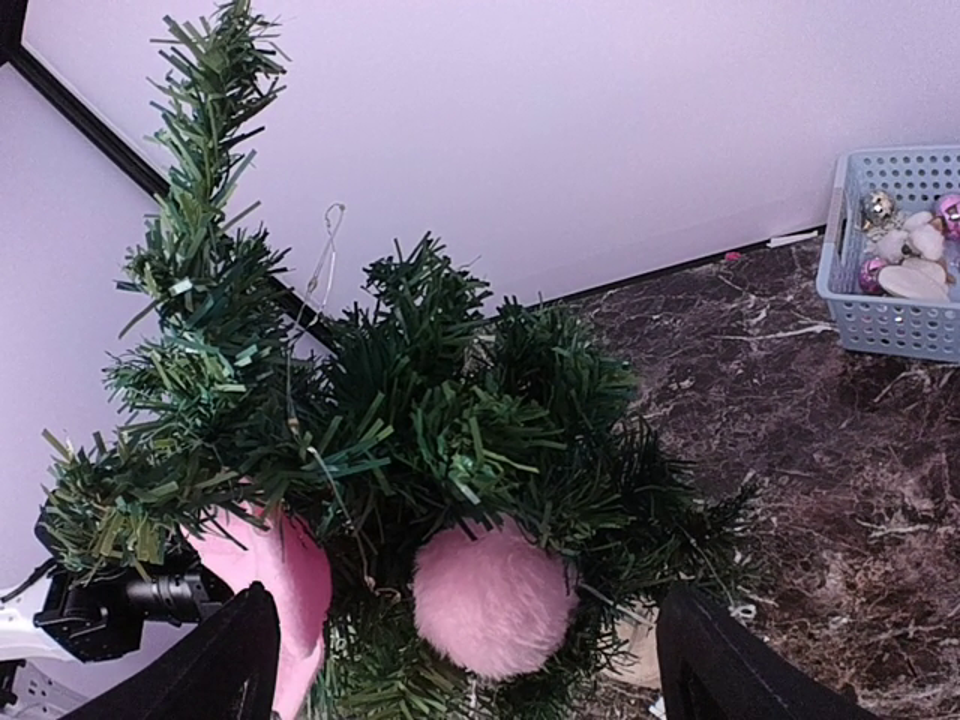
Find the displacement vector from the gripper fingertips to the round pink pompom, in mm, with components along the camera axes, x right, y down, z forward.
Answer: (8, 15, 41)
